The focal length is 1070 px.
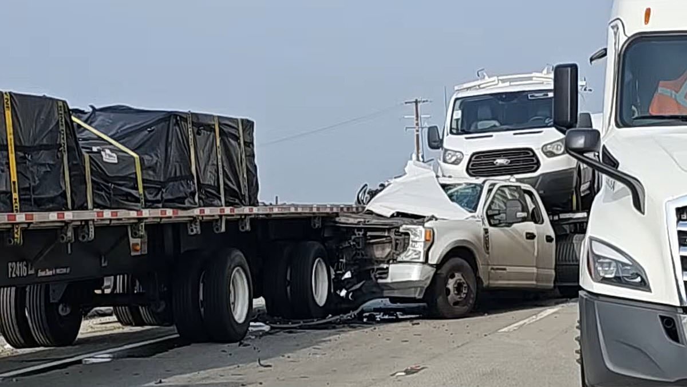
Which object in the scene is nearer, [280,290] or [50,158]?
[50,158]

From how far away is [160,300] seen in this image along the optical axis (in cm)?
1247

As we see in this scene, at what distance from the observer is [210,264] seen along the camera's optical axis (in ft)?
40.8

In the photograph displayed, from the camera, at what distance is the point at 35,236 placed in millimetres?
9773

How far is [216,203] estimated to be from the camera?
12.9 m

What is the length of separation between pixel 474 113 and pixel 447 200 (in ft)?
12.7

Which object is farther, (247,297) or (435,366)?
(247,297)

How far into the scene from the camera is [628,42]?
6957 mm

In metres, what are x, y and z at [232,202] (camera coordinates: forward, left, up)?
(13.40, 1.39, -0.11)

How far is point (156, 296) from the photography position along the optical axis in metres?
12.4

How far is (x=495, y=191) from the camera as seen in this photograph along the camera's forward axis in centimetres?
1531

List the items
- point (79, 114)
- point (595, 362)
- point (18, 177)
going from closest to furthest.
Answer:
point (595, 362)
point (18, 177)
point (79, 114)

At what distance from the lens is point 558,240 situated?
55.0ft

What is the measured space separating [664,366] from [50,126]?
667 cm

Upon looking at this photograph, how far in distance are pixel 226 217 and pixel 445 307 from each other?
3.21 m

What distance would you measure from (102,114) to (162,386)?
4.37 meters

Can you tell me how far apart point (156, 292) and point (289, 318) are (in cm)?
273

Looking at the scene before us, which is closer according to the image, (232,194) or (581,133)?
(581,133)

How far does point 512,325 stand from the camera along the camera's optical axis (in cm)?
1298

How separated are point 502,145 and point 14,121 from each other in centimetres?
957

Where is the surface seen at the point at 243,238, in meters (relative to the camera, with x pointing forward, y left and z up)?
(13.94, 1.31, -0.59)

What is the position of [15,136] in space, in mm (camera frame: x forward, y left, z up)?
(9531, 2936, 507)

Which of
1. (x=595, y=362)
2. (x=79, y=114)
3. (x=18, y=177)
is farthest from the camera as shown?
(x=79, y=114)
